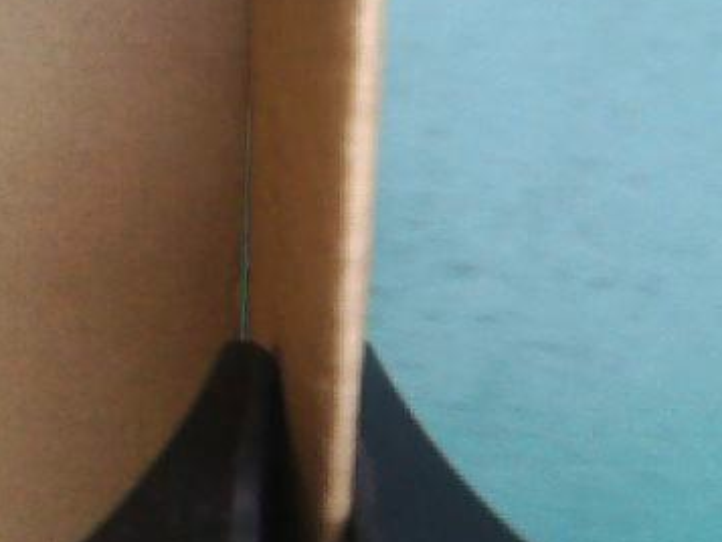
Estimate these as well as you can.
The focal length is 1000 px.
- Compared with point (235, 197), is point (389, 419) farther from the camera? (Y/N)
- N
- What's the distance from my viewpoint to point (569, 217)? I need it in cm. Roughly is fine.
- Depth: 20 centimetres.
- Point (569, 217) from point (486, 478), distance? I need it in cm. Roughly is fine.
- They're about 5 centimetres apart.
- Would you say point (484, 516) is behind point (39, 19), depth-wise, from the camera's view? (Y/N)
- N
